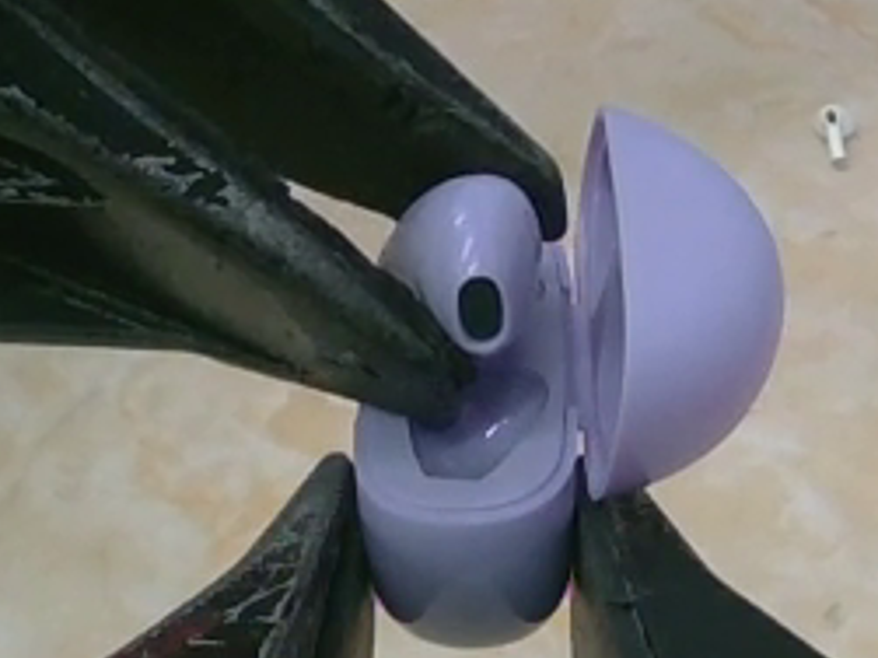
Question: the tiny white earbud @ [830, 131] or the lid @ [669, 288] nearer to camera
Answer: the lid

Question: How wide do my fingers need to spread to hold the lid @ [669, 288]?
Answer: 0.019 m

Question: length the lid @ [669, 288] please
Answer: 0.032 m

